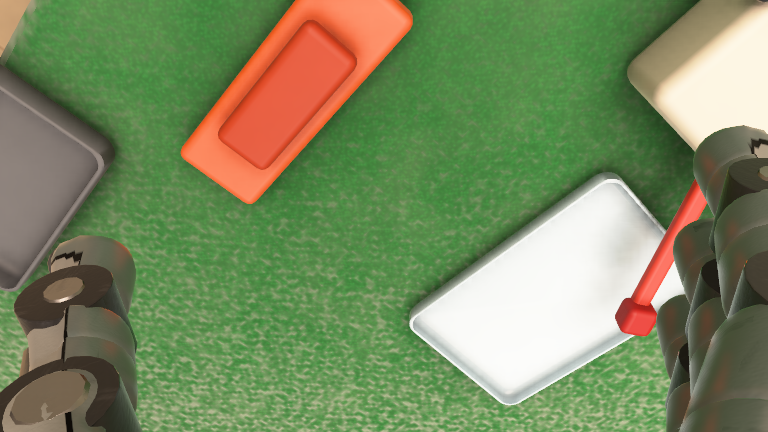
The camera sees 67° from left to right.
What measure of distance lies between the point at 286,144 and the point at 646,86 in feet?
0.580

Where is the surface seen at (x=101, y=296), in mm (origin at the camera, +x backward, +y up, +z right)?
(-102, -14, -49)

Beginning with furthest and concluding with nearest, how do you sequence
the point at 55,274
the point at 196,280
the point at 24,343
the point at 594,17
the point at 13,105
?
the point at 24,343 > the point at 196,280 > the point at 13,105 > the point at 594,17 > the point at 55,274

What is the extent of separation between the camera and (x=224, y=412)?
0.449 metres

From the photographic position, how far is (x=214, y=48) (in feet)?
1.000

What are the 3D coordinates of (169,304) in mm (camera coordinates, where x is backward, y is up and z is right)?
(-395, -60, -145)

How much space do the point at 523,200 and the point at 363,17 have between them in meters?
0.143

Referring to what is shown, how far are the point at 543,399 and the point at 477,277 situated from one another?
127mm

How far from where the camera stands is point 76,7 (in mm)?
296

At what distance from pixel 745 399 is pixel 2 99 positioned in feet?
1.209

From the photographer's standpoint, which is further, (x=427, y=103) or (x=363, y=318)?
(x=363, y=318)

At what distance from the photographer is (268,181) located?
1.064 ft

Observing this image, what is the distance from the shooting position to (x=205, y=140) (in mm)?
312

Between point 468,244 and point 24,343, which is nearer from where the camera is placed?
point 468,244

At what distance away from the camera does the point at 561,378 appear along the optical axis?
0.419 metres

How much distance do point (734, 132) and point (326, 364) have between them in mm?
354

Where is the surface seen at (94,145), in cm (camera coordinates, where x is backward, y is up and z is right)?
(-31.8, 3.8, -15.8)

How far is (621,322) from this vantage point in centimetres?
33.3

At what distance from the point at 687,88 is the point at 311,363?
295mm

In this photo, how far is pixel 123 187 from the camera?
0.349m

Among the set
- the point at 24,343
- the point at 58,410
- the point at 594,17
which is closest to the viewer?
the point at 58,410

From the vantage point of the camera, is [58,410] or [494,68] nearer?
[58,410]

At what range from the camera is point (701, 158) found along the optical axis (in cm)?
10.5
